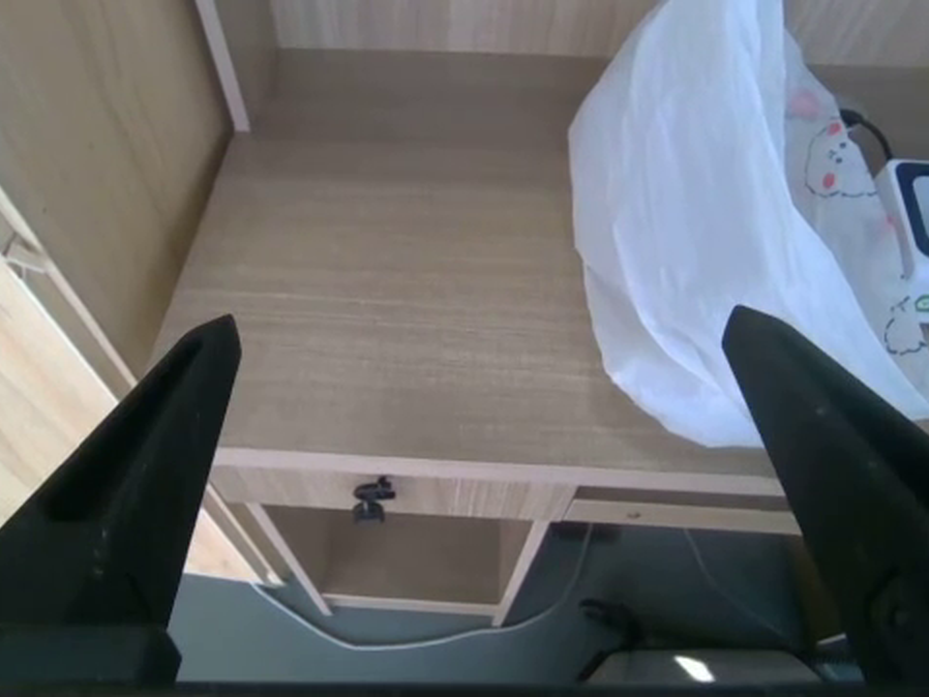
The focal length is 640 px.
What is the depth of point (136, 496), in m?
0.086
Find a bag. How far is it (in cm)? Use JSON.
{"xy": [732, 215], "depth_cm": 34.6}
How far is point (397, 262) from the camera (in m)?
0.496
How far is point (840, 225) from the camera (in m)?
0.455
